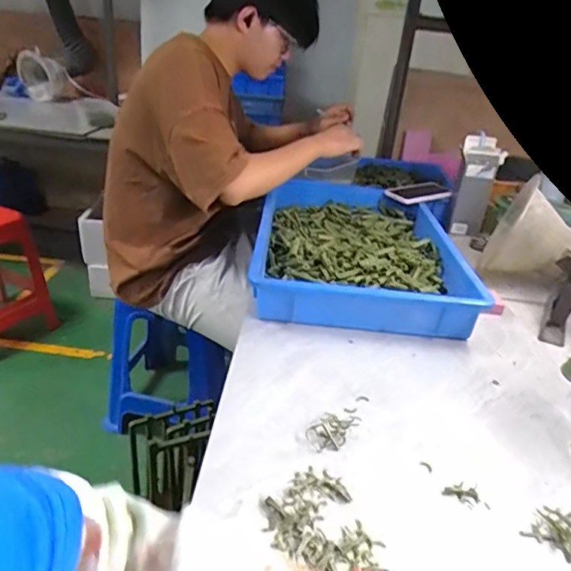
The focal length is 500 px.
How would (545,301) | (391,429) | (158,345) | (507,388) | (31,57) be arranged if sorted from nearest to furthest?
1. (391,429)
2. (507,388)
3. (545,301)
4. (158,345)
5. (31,57)

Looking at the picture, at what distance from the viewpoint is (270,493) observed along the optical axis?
49.3 centimetres

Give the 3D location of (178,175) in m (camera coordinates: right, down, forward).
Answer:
(-0.219, -0.226, 1.030)

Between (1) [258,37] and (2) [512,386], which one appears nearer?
(2) [512,386]

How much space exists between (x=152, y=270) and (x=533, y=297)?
811mm

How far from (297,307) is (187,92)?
1.720 ft

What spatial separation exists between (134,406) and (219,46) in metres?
1.026

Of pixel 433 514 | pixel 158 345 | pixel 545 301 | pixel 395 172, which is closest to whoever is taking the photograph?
pixel 433 514

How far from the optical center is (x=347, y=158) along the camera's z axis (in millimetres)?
1232

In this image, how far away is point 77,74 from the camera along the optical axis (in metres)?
2.016

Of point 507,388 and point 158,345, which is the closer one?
point 507,388

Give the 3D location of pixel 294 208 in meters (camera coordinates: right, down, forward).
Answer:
(0.022, -0.179, 1.166)

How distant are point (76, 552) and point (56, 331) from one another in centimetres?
195.8

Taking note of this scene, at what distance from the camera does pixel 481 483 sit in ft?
1.735

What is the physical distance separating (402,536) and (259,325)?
1.223ft

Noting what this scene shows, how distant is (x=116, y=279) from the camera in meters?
1.233

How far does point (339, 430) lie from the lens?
572 mm

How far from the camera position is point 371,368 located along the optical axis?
2.279ft

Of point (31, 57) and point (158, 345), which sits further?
point (31, 57)

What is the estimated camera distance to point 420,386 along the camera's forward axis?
0.670m

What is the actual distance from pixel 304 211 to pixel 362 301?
455 mm

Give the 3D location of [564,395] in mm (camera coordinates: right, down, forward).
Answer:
(388, 153, 699)

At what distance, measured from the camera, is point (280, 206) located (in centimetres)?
113.9
